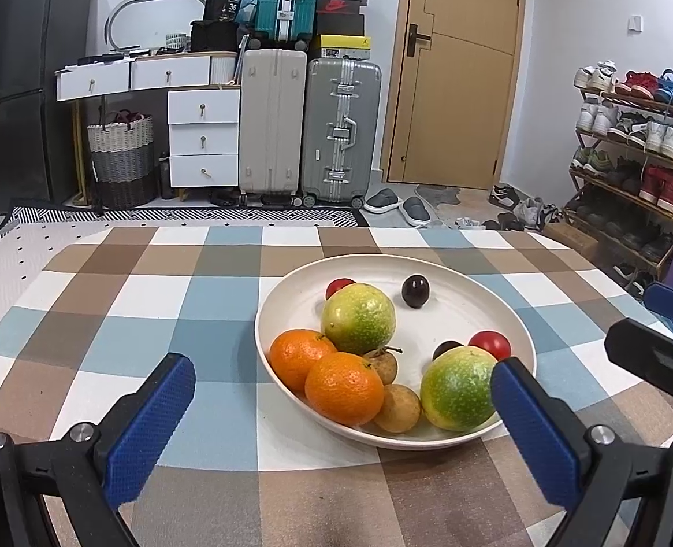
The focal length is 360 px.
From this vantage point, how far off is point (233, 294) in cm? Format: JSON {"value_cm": 29.5}
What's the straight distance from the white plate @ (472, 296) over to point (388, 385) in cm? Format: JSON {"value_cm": 14.2}
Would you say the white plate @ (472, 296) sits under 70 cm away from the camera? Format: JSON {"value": true}
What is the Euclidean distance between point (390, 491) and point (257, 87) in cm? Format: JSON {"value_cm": 159.6}
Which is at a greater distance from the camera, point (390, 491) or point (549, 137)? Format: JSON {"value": "point (549, 137)"}
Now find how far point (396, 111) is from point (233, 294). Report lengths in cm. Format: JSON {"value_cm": 204.4}
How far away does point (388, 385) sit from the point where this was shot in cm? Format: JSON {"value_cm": 18.9}
